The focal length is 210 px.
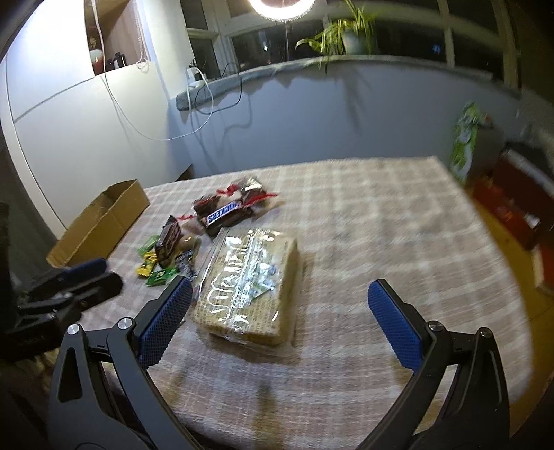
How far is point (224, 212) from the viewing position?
0.971ft

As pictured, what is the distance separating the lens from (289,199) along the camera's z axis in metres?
0.319

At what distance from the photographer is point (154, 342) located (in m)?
0.063

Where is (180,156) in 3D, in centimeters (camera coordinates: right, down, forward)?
(-42.6, -27.3, 83.5)

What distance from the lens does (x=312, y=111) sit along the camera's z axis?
2.223 ft

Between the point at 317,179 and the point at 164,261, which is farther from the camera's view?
the point at 317,179

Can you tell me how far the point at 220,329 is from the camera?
150mm

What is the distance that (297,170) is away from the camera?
0.382m

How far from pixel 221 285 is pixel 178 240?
0.151 metres

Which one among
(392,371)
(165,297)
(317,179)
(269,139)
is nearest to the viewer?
(165,297)

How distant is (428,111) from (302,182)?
0.636 meters

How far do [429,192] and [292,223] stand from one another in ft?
0.705

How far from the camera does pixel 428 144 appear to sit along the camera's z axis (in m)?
0.637

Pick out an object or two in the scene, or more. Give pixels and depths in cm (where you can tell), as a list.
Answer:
- checked cloth (364,225): 24.6 cm
- green bag (466,142)
- large clear-wrapped wafer block (248,282)

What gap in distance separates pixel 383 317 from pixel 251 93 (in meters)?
0.780

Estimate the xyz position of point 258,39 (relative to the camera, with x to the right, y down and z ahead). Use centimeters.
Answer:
(-13.2, -122.7, 106.8)

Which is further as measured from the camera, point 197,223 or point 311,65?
point 311,65

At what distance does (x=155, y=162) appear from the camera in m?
0.695
